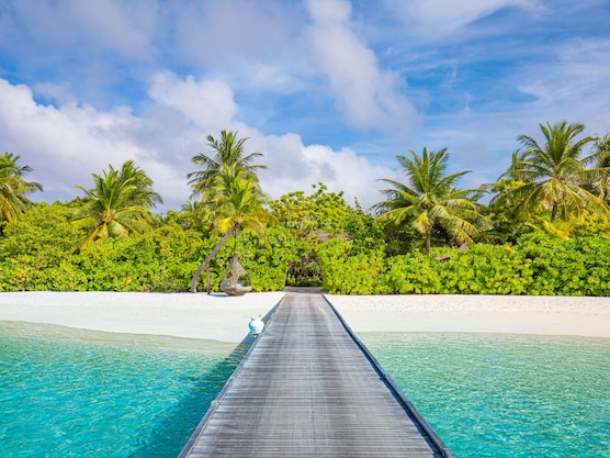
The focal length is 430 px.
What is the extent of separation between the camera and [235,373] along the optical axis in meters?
5.70

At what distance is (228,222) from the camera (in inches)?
773

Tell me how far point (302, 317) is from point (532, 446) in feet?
22.3

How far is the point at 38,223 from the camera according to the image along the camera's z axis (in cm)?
2064

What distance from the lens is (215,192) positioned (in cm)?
2584

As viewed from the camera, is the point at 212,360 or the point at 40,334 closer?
the point at 212,360

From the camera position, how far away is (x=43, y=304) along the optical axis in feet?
53.3

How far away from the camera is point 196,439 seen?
3.75 meters

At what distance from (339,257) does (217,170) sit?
1437 centimetres

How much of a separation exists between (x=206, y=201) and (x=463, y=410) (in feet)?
74.4

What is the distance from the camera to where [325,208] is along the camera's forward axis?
2686 cm

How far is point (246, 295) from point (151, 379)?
10422 millimetres

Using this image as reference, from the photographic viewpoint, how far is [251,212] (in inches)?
793

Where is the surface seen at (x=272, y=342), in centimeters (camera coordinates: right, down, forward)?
(-62, 215, 816)

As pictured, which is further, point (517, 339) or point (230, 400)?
point (517, 339)

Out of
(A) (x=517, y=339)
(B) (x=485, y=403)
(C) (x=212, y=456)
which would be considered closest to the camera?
(C) (x=212, y=456)

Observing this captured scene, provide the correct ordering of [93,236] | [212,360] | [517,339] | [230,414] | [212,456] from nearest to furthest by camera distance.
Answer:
[212,456] → [230,414] → [212,360] → [517,339] → [93,236]

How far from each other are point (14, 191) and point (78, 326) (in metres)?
24.1

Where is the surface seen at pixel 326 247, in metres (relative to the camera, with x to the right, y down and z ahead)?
(0.98, 0.86, 19.64)

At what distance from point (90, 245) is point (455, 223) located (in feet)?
61.0

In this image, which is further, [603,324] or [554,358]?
[603,324]

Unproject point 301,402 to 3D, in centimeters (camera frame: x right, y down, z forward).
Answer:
(-4, 196, 485)

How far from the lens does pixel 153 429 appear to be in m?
5.44
